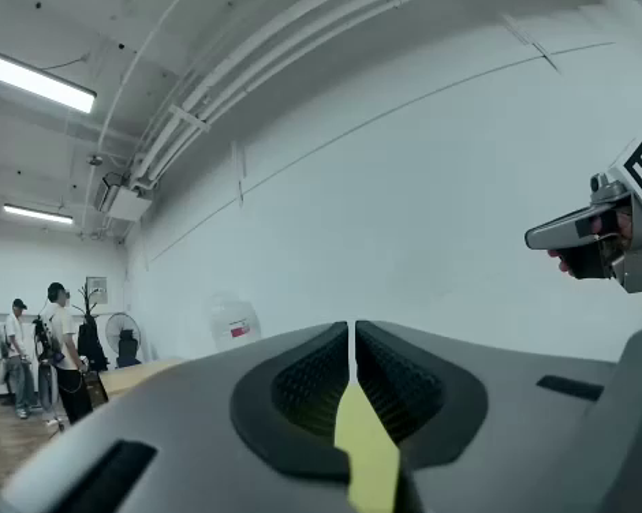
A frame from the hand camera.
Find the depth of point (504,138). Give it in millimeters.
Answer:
711 mm
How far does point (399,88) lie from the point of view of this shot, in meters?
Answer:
0.996 m
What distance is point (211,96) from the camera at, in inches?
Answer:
48.7 in
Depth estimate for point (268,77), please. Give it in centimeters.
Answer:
113.7 cm
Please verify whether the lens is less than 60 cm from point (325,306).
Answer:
no
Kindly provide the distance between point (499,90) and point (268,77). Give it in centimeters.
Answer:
154.2 cm
